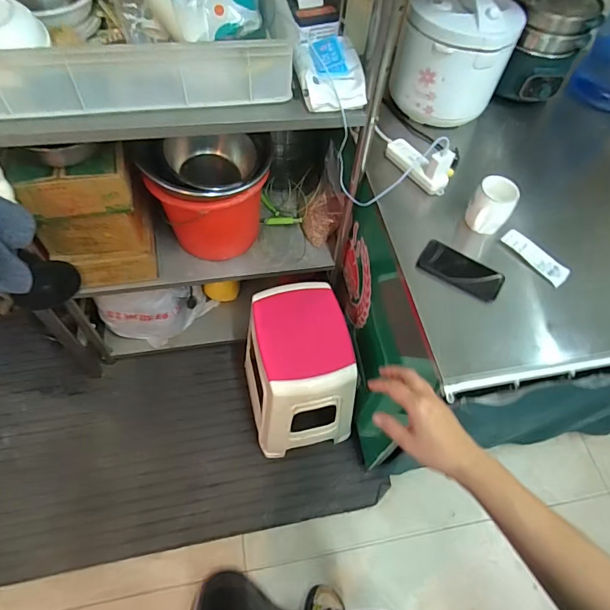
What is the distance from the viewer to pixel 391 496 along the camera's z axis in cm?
138.7

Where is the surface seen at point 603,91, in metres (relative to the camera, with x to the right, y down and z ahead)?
(0.911, -0.653, 1.286)

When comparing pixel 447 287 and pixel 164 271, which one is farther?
pixel 164 271

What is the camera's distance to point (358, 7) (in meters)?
1.149

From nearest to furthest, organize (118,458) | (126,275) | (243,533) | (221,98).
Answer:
(221,98)
(126,275)
(243,533)
(118,458)

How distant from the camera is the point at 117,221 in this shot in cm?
104.9

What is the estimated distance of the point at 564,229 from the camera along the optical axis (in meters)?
1.570

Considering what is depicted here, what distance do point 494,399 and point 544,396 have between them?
11.94 inches

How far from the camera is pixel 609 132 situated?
53.79 inches

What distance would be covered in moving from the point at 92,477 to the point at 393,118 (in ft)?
4.728

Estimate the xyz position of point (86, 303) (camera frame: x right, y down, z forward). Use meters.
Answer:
(-0.701, -0.006, 1.398)

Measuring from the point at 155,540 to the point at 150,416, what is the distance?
38.8 centimetres

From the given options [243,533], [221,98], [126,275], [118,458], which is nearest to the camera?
[221,98]

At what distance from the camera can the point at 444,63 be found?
3.217ft

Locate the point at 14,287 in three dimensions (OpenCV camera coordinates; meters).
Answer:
(-0.622, -0.037, 0.937)

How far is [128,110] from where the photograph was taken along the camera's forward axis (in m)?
0.815

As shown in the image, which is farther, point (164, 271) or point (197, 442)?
point (197, 442)

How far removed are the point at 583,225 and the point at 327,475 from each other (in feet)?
4.127

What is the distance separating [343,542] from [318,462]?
0.246 metres

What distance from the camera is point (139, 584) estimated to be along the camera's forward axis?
3.987 feet

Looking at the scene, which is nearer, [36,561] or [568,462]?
[36,561]

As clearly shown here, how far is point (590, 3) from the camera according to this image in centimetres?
108.6

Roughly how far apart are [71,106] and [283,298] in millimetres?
629
